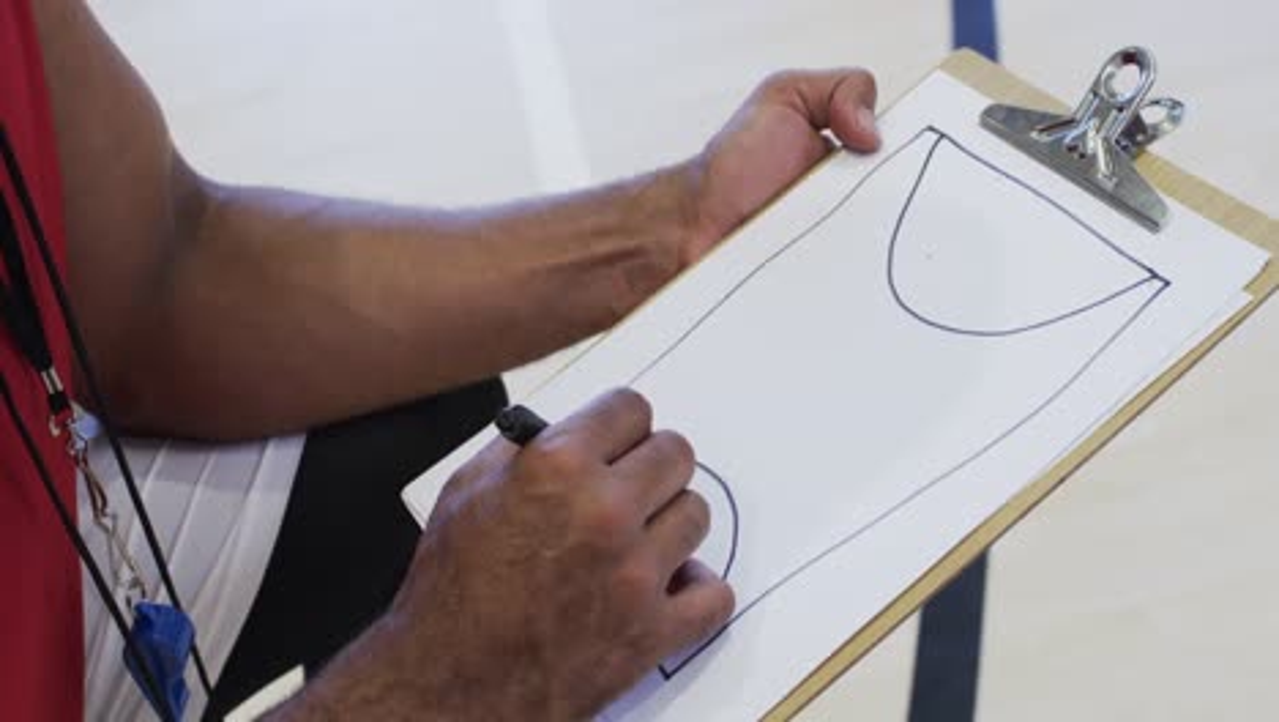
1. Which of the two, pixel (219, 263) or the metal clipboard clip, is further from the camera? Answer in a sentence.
Pixel (219, 263) is the farther one.
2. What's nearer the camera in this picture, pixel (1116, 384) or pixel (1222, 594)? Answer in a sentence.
Pixel (1116, 384) sits closer.
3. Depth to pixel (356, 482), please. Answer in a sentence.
Its depth is about 100.7 centimetres.
